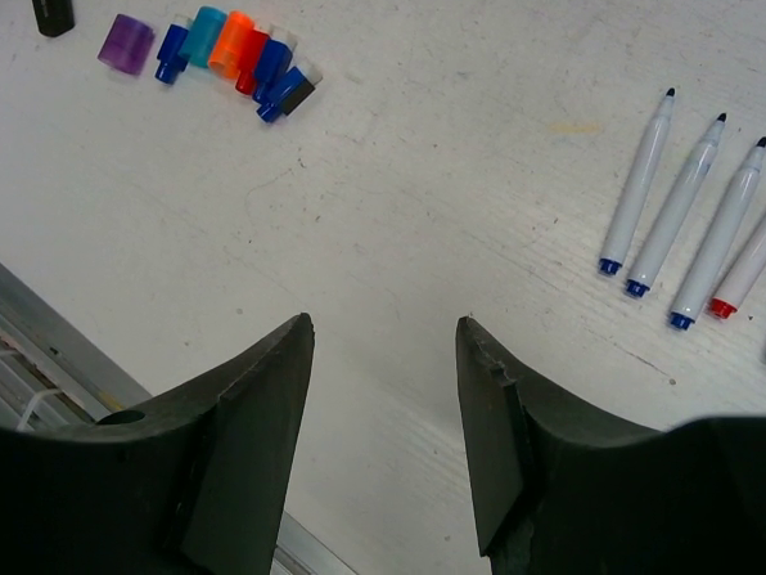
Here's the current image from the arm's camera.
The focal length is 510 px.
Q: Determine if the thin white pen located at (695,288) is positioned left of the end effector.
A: no
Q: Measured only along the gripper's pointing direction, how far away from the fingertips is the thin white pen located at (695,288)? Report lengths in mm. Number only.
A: 45
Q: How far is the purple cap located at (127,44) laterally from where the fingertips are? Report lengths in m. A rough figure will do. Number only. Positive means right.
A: -0.16
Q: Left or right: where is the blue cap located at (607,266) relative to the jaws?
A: right
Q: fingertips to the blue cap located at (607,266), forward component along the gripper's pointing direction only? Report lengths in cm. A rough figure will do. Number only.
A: 6
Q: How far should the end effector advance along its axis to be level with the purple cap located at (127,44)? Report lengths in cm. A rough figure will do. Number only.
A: 22
